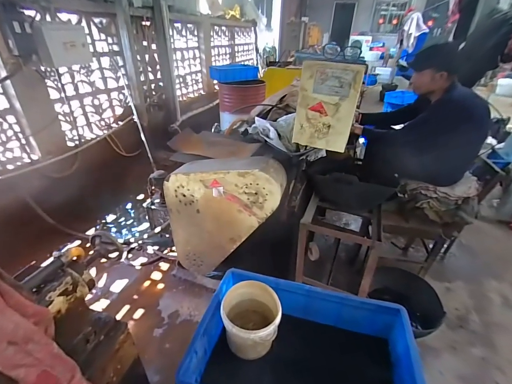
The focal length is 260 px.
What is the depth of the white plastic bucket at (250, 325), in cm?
73.6
